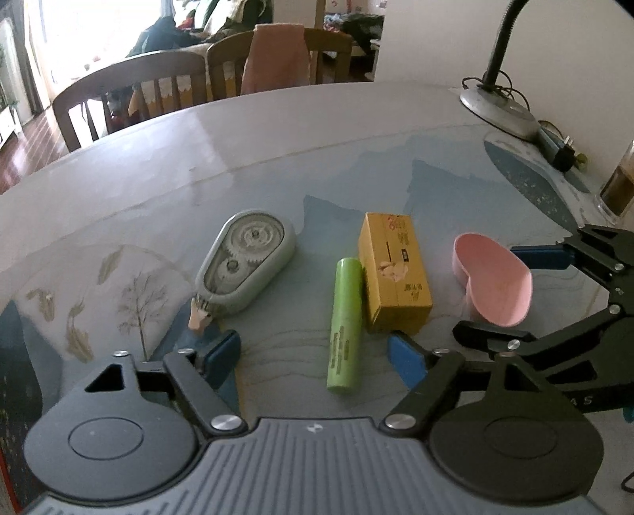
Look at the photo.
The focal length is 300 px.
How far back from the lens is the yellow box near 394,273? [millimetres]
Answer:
roughly 160 mm
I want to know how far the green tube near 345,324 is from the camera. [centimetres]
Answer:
roughly 15.8 cm
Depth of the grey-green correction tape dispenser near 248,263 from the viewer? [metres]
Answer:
roughly 0.179 m
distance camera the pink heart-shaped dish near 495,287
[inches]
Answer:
roughly 7.0 in
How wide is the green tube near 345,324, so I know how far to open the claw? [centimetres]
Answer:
roughly 1.8 cm
